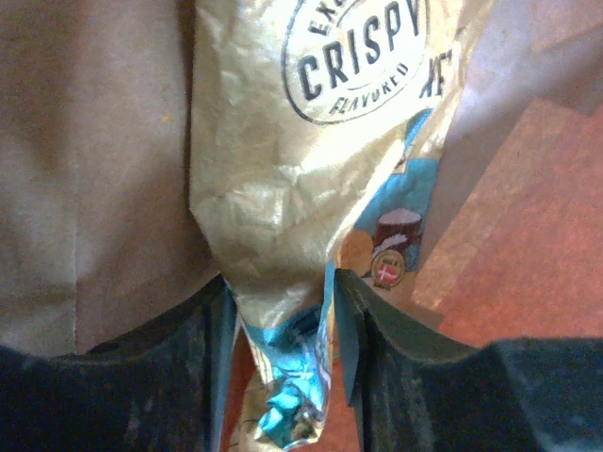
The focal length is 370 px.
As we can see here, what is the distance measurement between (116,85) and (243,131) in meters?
0.035

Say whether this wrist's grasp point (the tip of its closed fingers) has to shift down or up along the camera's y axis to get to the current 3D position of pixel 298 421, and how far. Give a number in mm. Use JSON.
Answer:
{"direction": "down", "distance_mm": 54}

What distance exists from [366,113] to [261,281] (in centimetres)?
5.7

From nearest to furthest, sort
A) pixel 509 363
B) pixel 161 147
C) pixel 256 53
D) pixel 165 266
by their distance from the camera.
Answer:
pixel 509 363
pixel 256 53
pixel 161 147
pixel 165 266

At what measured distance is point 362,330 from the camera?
8.3 cm

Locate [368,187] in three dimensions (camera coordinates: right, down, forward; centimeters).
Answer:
(2.0, -1.2, 11.2)

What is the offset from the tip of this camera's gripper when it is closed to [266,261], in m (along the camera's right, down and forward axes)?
(-0.004, -0.008, -0.038)

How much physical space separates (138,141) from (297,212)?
0.162 ft

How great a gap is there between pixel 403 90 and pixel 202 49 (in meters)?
0.055

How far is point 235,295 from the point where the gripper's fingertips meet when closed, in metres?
0.040

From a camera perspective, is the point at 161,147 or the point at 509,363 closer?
the point at 509,363

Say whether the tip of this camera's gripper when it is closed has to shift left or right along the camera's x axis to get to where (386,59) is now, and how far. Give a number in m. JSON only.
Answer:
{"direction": "right", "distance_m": 0.029}

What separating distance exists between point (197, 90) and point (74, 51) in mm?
28

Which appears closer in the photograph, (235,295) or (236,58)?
(236,58)

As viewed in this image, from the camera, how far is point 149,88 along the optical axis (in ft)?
0.330

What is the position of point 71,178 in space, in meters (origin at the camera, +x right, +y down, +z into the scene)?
(-0.061, -0.013, 0.097)

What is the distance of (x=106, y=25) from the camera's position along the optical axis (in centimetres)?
8.7

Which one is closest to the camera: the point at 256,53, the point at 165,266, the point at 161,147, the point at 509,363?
the point at 509,363

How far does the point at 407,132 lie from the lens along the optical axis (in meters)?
0.114

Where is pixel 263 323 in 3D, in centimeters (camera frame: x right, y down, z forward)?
(-1.2, 3.0, 11.5)

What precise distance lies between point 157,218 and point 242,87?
5.3 centimetres

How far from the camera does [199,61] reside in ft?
0.301

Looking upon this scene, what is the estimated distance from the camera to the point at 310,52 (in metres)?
0.087

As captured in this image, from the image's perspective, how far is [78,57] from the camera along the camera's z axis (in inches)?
3.36

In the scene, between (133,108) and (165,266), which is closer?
(133,108)

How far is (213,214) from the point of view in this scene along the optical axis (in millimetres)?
106

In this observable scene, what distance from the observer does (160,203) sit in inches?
4.58
